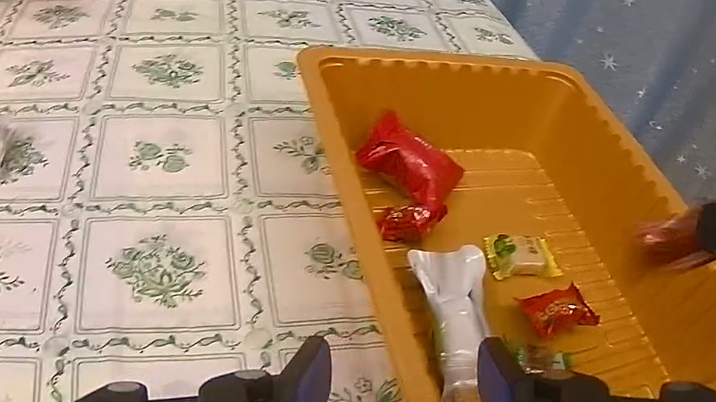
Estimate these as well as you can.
For the red packet at pixel (412, 164) to reach the location of the smaller shiny red wrapper at pixel (554, 311), what distances along the camera's left/right, up/down and forward/back are needed? -> right: 77mm, then down: 82mm, then back: 39mm
Given that the orange tray at pixel (554, 168) won't move, must the red packet at pixel (412, 164) go left or right to reach it? -> right
The smaller shiny red wrapper at pixel (554, 311) remains still. In the picture, must the orange tray at pixel (554, 168) travel down or up to get to it? -> down
